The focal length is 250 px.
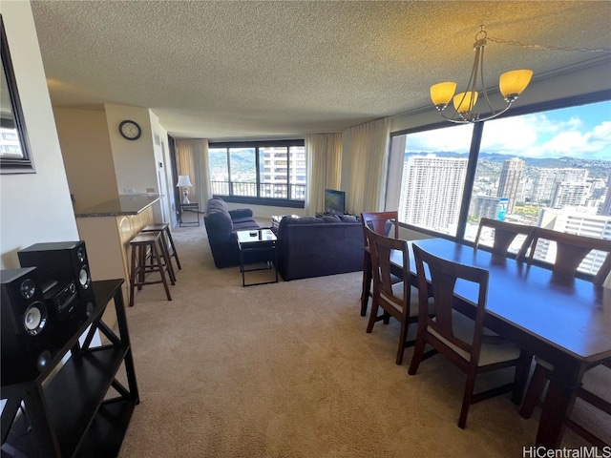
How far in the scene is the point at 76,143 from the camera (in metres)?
4.25

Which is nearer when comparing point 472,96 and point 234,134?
point 472,96

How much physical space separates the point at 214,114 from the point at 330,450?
4347 mm

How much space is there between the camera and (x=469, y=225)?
3.27 meters

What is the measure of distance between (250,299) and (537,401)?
241 cm

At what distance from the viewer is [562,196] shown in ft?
7.71

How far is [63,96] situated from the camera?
3254mm

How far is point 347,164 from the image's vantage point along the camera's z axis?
5633mm

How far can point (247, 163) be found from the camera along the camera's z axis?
7.58 metres

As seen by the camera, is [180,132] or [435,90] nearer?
[435,90]

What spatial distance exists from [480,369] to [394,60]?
2229mm

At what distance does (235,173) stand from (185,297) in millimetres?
5674

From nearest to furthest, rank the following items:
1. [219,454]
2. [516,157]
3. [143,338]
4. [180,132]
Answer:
[219,454], [143,338], [516,157], [180,132]

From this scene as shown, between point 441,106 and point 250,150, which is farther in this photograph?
point 250,150

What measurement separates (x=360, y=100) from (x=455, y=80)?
111 centimetres

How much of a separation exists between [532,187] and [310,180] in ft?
15.3

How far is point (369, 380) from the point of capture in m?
1.75

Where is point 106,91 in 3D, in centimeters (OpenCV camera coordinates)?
(-233, -162, 295)

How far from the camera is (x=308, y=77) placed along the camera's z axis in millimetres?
2420

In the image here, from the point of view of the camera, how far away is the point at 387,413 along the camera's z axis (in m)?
1.51

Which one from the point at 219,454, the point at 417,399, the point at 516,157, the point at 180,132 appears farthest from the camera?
the point at 180,132

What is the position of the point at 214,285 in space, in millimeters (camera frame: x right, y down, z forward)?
(-1131, 705, 3117)

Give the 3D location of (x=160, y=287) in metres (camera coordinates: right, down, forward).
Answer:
(-1.77, 0.72, 3.07)
